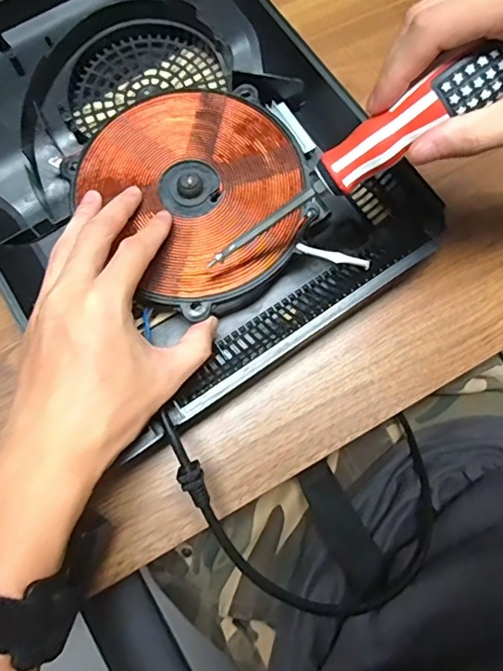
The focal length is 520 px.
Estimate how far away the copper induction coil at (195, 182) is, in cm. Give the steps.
Edges: (132, 105), (255, 290)
Real span ≈ 15.0 cm
Span in the image = √((255 - 132)² + (290 - 105)²) = 222 px
Distance from the camera = focal length × real span / span in the image = 520 × 15.0 / 222 = 35.1 cm
